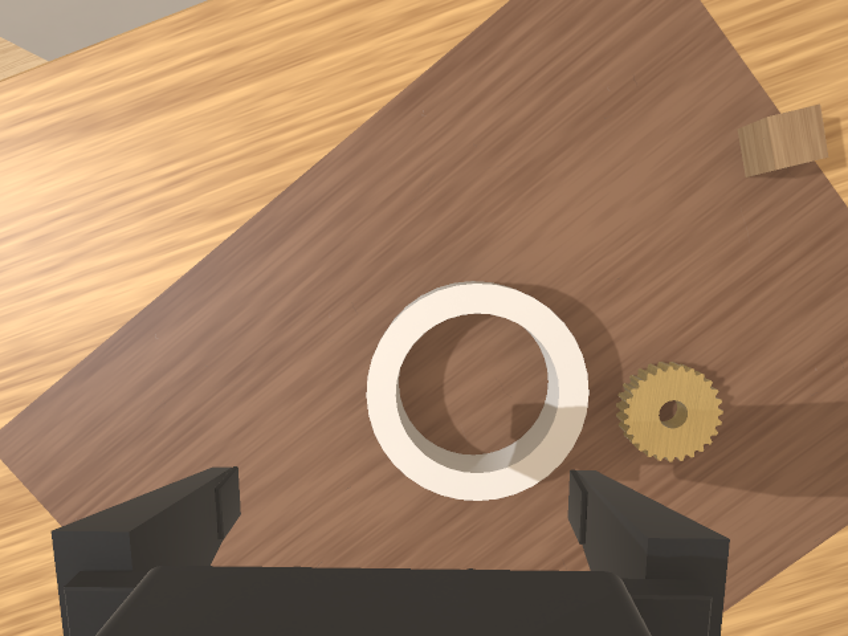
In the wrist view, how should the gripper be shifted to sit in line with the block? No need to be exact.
Right by 6 inches and up by 5 inches.
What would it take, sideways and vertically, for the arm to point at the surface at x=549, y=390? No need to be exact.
Right by 3 inches and up by 0 inches.
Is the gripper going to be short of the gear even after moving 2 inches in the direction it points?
Yes.
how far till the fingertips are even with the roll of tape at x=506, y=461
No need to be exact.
4 inches.
